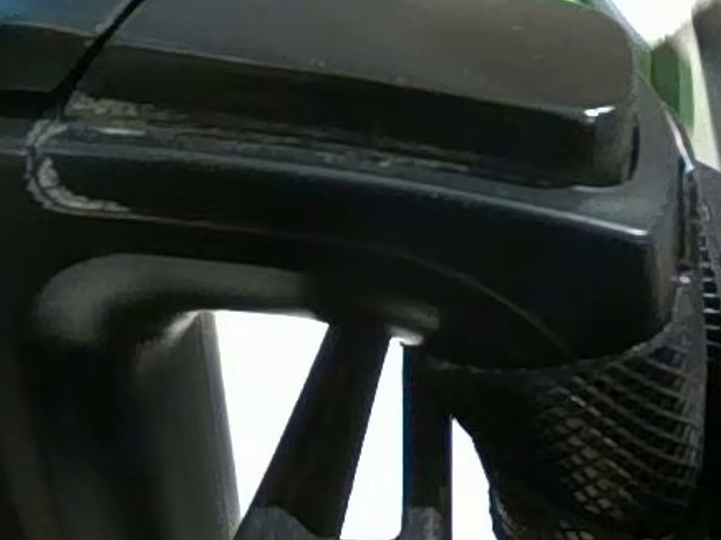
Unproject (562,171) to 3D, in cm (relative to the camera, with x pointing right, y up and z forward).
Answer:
(1.6, 0.8, 8.2)

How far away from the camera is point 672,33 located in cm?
89.0

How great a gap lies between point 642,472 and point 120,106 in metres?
0.052

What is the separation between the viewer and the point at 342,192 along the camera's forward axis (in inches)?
3.16

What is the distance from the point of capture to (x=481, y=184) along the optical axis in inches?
3.18

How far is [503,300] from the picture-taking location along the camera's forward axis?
82mm

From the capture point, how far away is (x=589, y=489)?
9.1 centimetres

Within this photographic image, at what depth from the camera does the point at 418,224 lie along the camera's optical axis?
3.16 inches

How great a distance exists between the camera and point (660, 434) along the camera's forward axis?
0.088 meters

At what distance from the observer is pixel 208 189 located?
0.082 metres

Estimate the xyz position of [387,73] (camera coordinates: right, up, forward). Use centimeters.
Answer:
(0.2, 1.5, 8.2)

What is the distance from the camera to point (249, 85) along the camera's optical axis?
8.3 cm

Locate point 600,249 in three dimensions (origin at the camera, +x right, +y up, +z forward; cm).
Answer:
(1.8, 0.1, 7.9)
